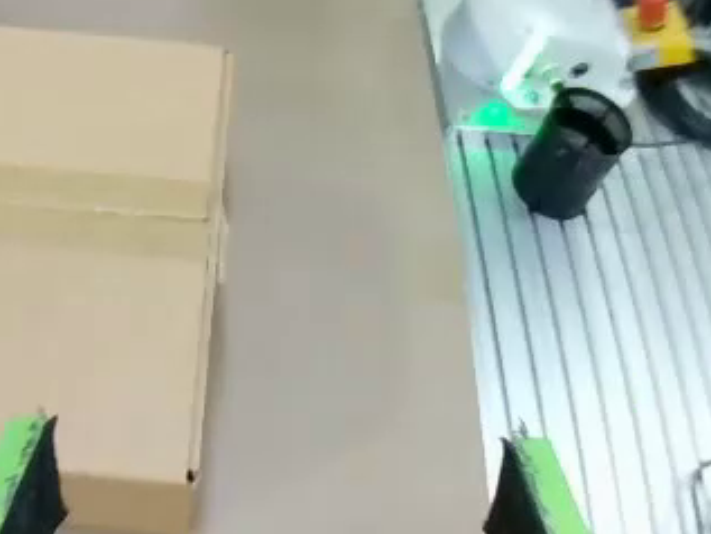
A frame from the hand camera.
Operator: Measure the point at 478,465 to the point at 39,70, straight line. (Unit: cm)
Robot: The distance is about 33.3cm.
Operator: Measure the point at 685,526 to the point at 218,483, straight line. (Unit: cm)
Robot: The distance is about 41.4cm.
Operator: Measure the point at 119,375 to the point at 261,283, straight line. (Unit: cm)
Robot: The distance is about 16.9cm.
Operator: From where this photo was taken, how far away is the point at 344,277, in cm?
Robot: It's 50.6cm away.
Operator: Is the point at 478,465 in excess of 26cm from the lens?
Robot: Yes.
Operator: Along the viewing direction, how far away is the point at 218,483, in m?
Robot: Roughly 0.422m from the viewpoint.
